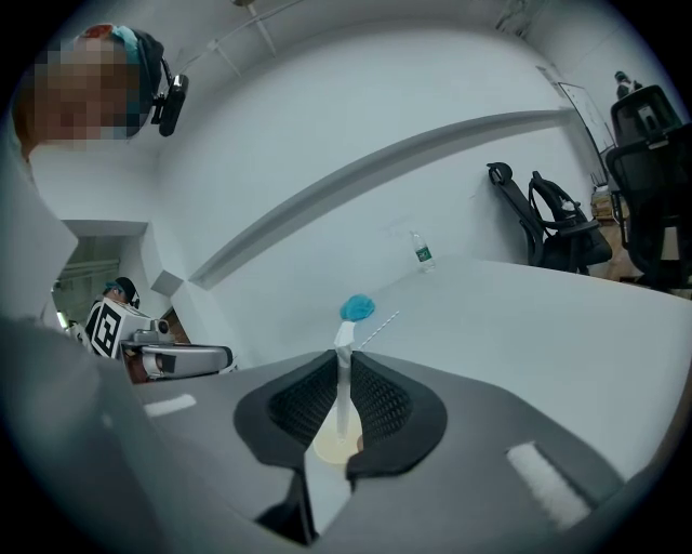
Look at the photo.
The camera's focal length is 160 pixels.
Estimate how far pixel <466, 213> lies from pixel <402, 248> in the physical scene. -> 54.6 cm
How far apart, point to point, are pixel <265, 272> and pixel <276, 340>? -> 55.6 cm
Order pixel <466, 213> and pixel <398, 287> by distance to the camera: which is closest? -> Pixel <398, 287>
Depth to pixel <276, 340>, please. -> 120.9 cm
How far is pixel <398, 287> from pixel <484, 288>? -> 43.5 cm
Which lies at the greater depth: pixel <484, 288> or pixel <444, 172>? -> Pixel <444, 172>
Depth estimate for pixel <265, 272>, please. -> 113.5 cm
